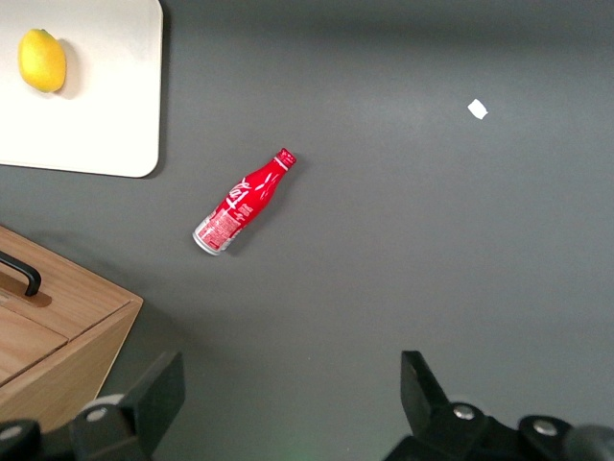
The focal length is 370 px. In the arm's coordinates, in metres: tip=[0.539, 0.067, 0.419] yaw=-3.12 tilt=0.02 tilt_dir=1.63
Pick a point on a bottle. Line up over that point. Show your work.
Bottle: at (250, 196)
Going straight down, the gripper lands at: (306, 224)
Gap right in the image ≈ -0.077 m
Gap up in the image ≈ 0.047 m
Image right, in the arm's axes = (cos(yaw), sin(yaw)) = (cos(-3.12), sin(-3.12)) = (-1.000, -0.022)
Image up, in the arm's axes = (-sin(yaw), cos(yaw)) = (0.022, -1.000)
Move = gap right × image right + gap up × image up = -0.077 × (-1.000, -0.022) + 0.047 × (0.022, -1.000) = (0.078, -0.045) m
Target = tip + move = (0.539, 0.067) + (0.078, -0.045) = (0.617, 0.022) m
Distance to move = √(0.078² + (-0.045)²) = 0.090 m
Lined up already (within 0.02 m)? 0.090 ≥ 0.02, so no
